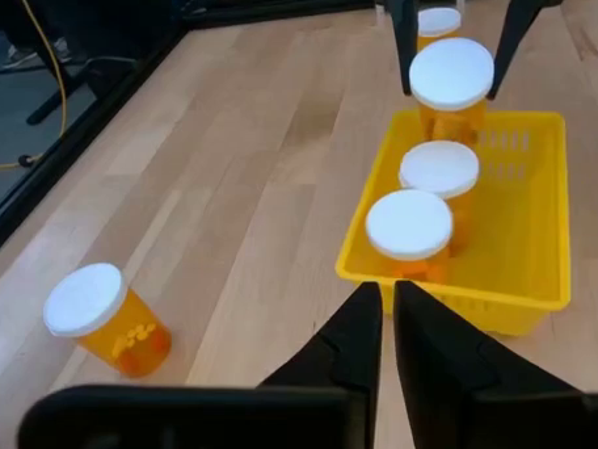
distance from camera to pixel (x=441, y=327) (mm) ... 75
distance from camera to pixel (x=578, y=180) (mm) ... 292
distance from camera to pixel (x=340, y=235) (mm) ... 310
